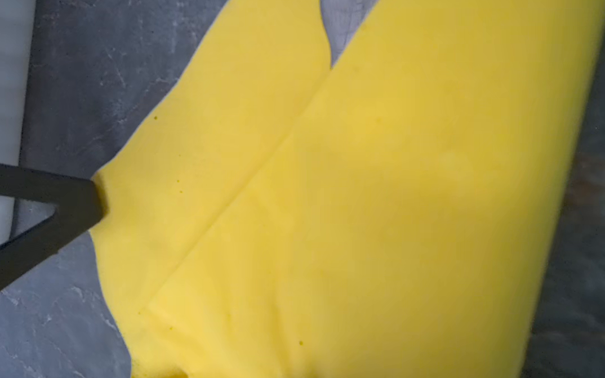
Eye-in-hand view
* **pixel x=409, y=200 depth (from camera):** 78 mm
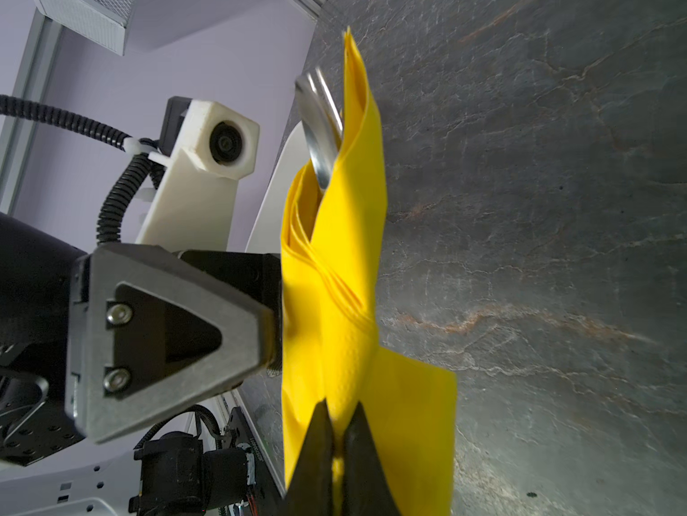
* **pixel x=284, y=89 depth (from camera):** 646 mm
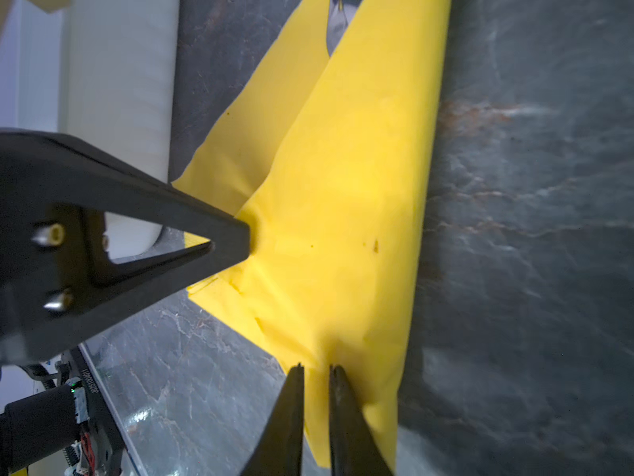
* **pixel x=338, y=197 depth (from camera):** 99 mm
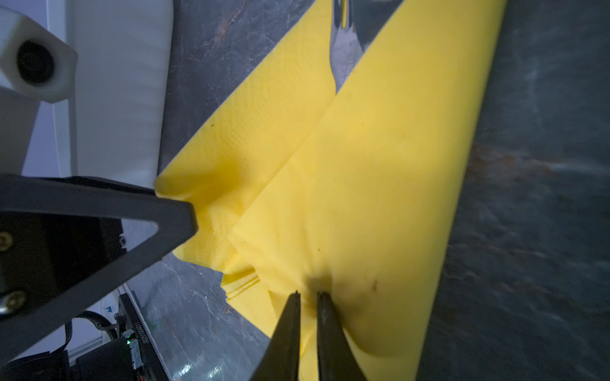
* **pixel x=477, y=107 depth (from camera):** 65 mm
